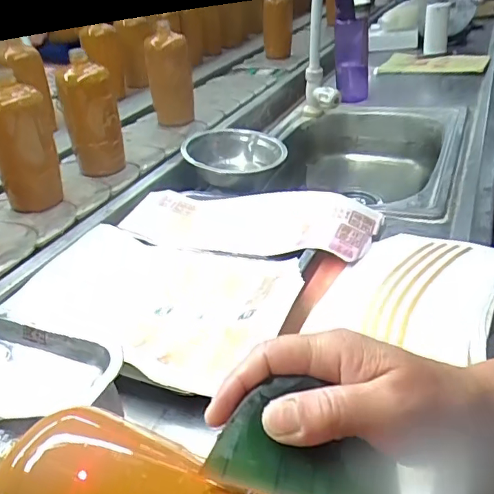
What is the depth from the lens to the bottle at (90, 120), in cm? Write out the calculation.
Opposite edges: (76, 48), (106, 176)
Actual size parallel to the image plane ≈ 21.5 cm
Size in pixels = √((106 - 76)² + (176 - 48)²) = 131 px
Focal length ≈ 500 px
Distance from the camera = focal length · actual size / size in pixels = 500 · 21.5 / 131 = 82.1 cm
